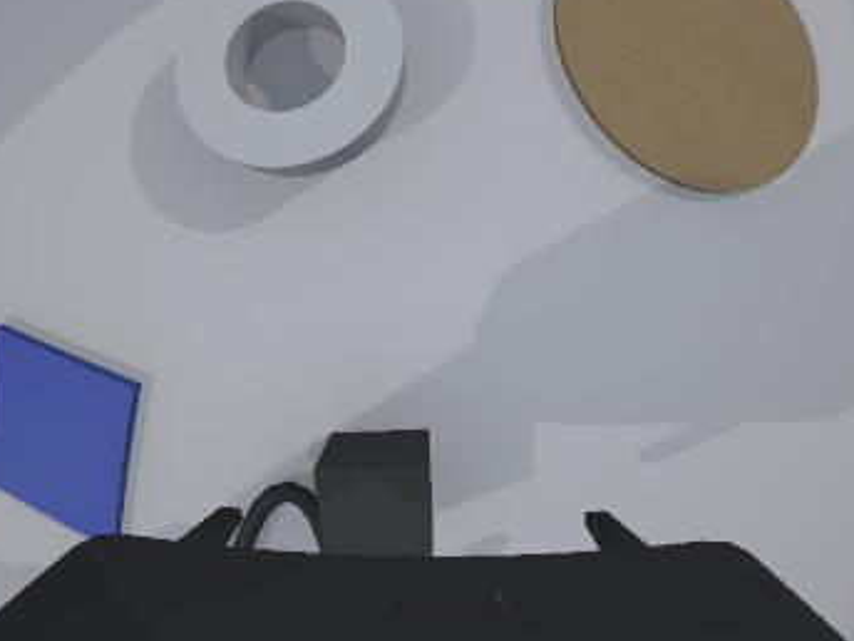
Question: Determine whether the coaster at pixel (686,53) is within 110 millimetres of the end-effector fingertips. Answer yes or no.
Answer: no

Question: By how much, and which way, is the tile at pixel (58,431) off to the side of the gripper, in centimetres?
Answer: 12.2 centimetres to the left

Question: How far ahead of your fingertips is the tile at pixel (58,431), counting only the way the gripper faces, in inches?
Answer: 0.6 inches

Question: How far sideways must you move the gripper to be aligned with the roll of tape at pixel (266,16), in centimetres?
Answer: 4.0 centimetres to the left

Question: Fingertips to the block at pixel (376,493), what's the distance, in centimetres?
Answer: 1.7 centimetres

